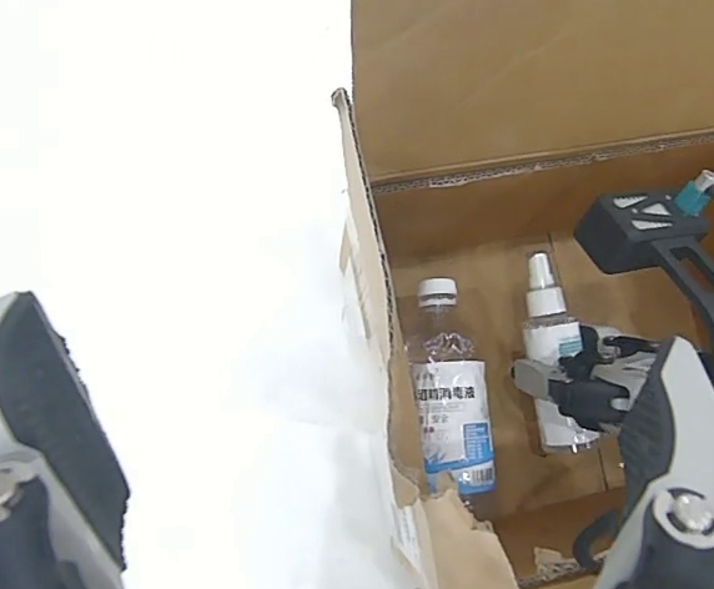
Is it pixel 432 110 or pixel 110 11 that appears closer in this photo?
pixel 432 110

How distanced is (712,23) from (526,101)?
4.05 inches

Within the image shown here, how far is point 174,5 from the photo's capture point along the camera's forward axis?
53.8cm

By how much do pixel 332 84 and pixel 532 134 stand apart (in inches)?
9.69

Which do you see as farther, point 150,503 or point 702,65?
point 150,503

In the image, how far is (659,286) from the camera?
51.9cm

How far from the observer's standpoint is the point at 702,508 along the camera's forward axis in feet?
0.270

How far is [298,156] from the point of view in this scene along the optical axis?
1.702ft

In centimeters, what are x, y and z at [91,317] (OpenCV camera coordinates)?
(-21.2, 1.8, 47.2)

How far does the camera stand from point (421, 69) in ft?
0.961

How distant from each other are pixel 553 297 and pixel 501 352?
63 millimetres

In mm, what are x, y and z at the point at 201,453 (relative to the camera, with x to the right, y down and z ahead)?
(-121, 124, 458)

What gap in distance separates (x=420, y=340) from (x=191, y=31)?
1.129 ft

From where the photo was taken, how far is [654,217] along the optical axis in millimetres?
316

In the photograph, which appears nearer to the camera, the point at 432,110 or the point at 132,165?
the point at 432,110

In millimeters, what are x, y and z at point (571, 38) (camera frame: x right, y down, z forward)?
(106, -127, 296)

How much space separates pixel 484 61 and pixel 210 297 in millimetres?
288

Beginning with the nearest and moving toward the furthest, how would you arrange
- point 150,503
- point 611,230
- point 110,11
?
point 611,230, point 150,503, point 110,11

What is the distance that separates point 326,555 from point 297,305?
19.8 centimetres

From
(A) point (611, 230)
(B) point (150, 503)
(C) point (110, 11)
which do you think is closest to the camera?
(A) point (611, 230)

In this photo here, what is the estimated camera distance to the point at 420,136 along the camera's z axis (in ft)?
1.079

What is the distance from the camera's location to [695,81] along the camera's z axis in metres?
0.339

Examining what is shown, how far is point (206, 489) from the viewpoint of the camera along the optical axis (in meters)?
0.453
